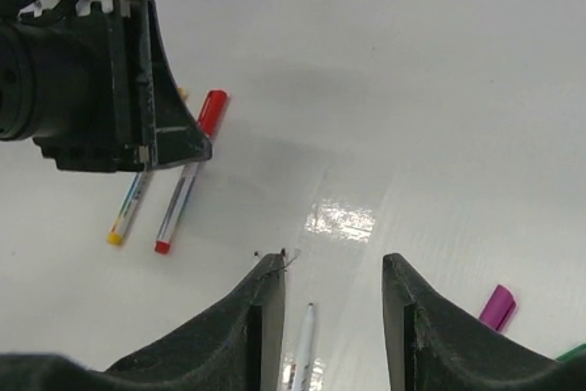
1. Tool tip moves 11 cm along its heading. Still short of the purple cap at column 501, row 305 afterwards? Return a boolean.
false
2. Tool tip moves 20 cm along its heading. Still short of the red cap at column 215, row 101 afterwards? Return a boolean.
true
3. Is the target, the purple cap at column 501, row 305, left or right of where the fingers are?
right
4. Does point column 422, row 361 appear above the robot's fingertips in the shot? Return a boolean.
false
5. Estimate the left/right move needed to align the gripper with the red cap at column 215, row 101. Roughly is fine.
left: 10 cm
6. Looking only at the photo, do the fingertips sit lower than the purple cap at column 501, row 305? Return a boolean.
false
